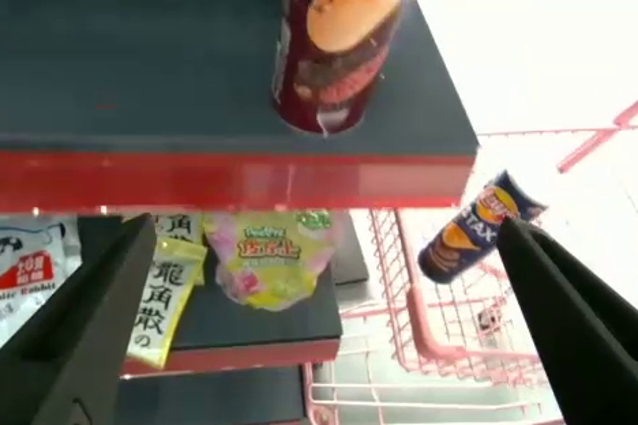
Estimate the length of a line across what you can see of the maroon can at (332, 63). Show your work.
Actual size ≈ 6.1 cm
Opposite edges: (277, 55), (381, 70)
Size in the image = √((381 - 277)² + (70 - 55)²) = 105 px
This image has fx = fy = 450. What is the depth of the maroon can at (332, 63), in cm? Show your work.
Depth = focal length × actual size / size in the image = 450 × 6.1 / 105 = 26.1 cm
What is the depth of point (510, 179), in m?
0.486
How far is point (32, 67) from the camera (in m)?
0.294
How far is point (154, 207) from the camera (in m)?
0.290
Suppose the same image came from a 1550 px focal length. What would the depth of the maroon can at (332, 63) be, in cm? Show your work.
Depth = focal length × actual size / size in the image = 1550 × 6.1 / 105 = 90.0 cm
